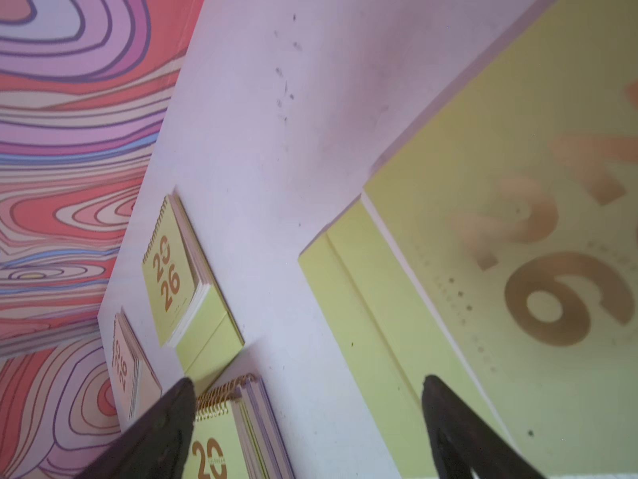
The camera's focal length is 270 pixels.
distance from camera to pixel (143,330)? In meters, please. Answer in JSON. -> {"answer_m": 0.48}
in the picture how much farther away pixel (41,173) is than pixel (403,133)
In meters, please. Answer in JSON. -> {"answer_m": 0.21}
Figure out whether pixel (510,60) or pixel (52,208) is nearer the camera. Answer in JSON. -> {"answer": "pixel (510,60)"}
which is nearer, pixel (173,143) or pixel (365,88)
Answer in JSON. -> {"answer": "pixel (365,88)"}
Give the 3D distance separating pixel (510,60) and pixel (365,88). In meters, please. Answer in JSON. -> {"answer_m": 0.08}
